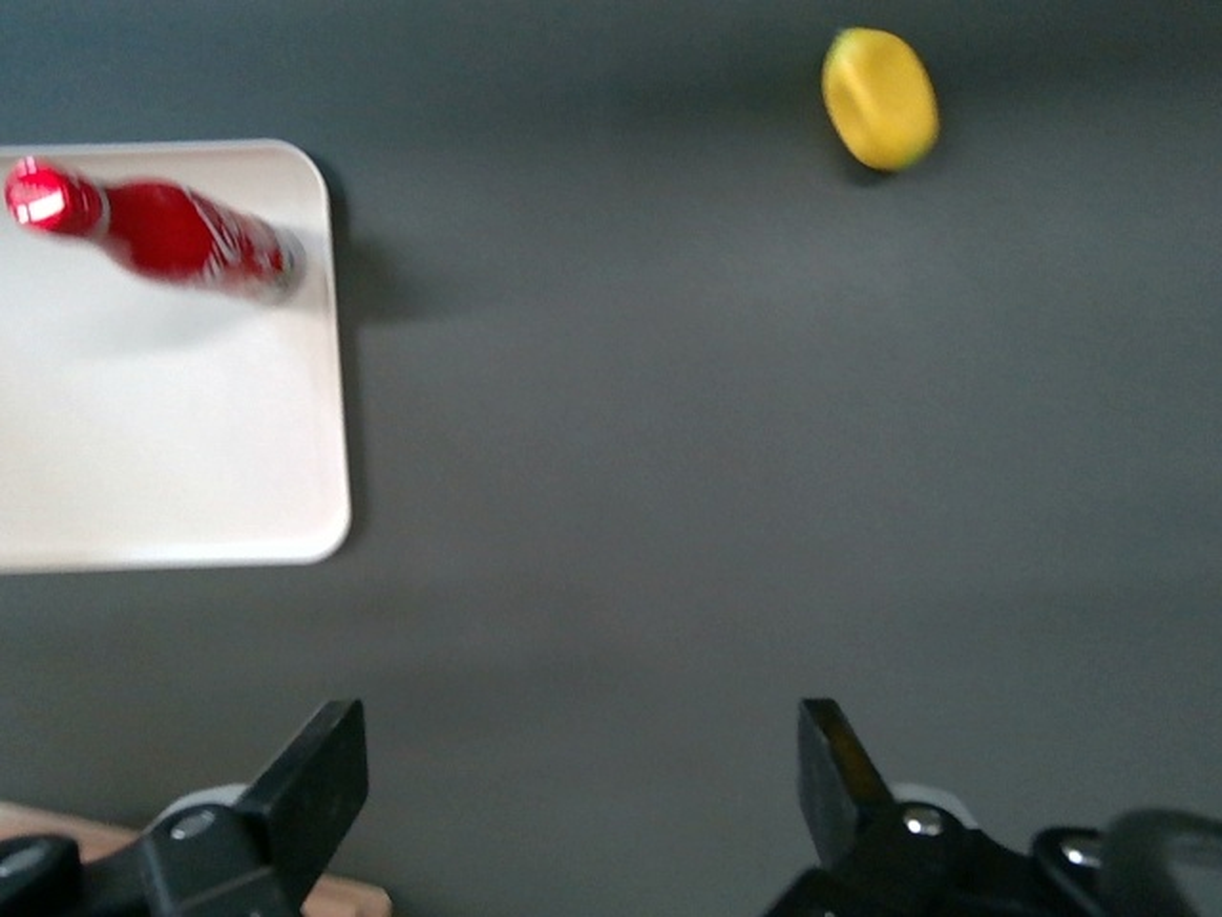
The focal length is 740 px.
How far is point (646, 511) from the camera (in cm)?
48.7
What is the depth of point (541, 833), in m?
0.507
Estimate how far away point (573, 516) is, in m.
0.486
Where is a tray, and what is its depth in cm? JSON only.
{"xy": [172, 419], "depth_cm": 47.3}
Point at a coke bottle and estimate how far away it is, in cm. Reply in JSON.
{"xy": [163, 230], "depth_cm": 33.5}
